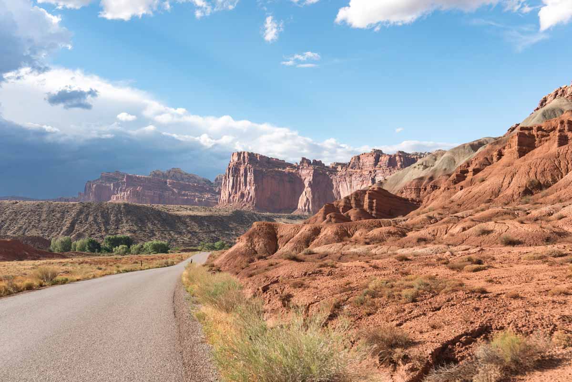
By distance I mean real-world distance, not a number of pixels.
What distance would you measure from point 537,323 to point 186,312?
12.4 m

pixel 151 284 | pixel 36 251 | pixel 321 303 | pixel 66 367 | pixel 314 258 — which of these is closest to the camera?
pixel 66 367

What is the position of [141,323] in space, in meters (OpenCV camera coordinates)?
(-5.03, 4.62, 12.14)

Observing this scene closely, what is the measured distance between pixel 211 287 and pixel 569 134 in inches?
2389

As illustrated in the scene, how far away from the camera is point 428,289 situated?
13320mm

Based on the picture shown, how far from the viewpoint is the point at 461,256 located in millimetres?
23047

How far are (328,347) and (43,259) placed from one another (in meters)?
73.9

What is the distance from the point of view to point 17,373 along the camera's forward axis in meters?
7.36

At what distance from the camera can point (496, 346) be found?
757cm

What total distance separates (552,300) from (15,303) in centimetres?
2093

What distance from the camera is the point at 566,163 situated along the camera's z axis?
47312mm

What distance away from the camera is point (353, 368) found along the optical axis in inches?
243

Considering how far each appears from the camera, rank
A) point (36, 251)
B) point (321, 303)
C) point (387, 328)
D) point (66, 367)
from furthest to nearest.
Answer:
1. point (36, 251)
2. point (321, 303)
3. point (387, 328)
4. point (66, 367)

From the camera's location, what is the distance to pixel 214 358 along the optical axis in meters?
8.35

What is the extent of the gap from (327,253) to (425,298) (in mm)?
23646

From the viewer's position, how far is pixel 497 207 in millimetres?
39125

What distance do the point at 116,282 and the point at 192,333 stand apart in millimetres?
16939

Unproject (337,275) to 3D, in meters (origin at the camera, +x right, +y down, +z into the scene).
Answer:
(3.06, 4.97, 20.56)

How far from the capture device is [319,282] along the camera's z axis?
19.1 metres

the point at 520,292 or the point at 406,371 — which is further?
the point at 520,292

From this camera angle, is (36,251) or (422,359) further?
(36,251)

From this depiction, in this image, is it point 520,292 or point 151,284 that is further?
point 151,284

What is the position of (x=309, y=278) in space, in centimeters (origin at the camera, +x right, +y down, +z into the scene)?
(140, 527, 2108)
